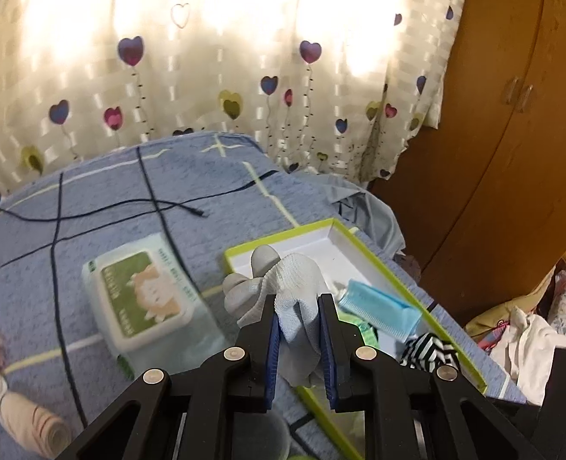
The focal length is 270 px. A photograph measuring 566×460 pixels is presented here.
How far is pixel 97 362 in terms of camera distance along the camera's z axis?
179mm

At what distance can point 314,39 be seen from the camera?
1.783 feet

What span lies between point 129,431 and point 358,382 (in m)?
0.07

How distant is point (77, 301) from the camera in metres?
0.22

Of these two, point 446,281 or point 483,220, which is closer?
point 483,220

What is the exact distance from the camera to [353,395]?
0.205 ft

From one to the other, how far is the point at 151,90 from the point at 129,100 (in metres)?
0.05

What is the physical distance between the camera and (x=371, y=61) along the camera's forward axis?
618 mm

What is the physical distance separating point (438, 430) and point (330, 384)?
0.119 feet

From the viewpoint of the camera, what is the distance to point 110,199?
0.34m

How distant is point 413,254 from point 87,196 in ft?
3.60

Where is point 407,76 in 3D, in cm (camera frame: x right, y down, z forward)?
(37.5, -47.6, 65.3)

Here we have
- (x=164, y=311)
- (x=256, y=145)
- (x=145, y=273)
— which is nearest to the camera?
(x=164, y=311)

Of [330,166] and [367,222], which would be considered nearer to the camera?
[367,222]

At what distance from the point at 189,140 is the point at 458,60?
0.86 meters

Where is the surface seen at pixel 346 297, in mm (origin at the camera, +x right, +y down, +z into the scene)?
(65, 70, 263)

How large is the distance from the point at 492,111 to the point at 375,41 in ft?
1.40

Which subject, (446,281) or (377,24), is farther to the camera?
(446,281)

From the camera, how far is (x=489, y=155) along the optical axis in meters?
0.64

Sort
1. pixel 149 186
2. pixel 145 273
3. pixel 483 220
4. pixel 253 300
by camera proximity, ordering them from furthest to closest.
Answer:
pixel 483 220 → pixel 149 186 → pixel 145 273 → pixel 253 300

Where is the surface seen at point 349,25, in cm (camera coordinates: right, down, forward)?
(16.1, -52.7, 51.8)

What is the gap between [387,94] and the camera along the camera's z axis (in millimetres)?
732

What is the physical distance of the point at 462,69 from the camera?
1.987 ft
